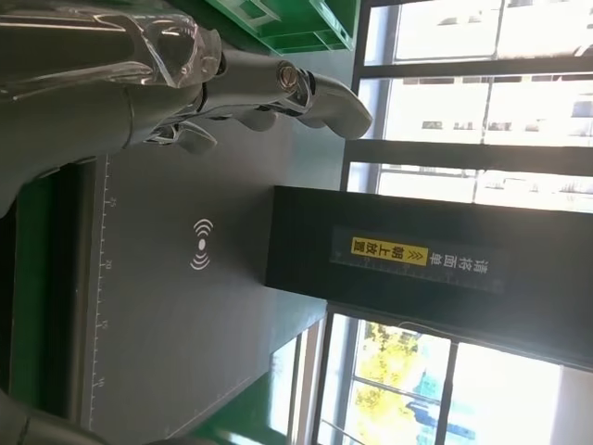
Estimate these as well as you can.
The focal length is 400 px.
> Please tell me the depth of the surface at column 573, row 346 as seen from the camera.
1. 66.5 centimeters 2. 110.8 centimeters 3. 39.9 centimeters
3. 39.9 centimeters
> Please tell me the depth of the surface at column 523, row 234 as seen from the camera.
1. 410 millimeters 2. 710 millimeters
1. 410 millimeters
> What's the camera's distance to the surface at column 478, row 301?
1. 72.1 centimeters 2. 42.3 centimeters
2. 42.3 centimeters
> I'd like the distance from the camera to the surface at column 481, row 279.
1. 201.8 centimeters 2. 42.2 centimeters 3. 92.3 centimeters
2. 42.2 centimeters
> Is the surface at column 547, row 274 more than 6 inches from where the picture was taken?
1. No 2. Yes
2. Yes
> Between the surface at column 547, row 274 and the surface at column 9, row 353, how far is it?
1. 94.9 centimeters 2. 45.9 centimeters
2. 45.9 centimeters
